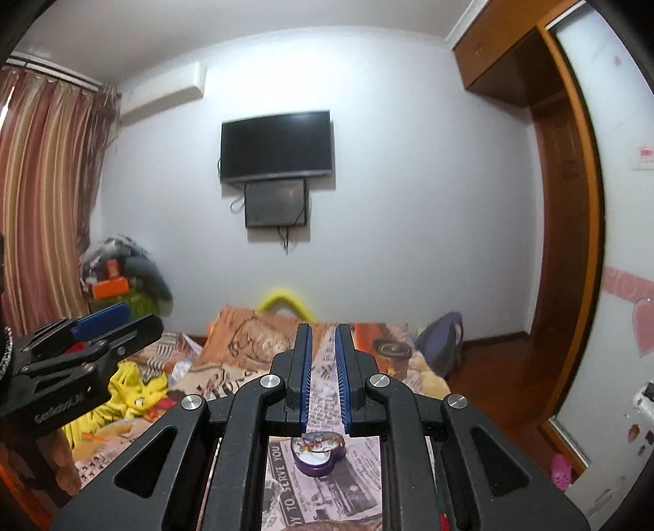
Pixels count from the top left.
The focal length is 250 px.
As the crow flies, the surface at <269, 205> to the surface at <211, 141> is 0.68 m.
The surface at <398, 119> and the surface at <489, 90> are 0.86 m apart.
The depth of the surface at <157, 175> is 1.56 m.
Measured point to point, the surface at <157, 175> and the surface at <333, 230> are 1.42 m apart.
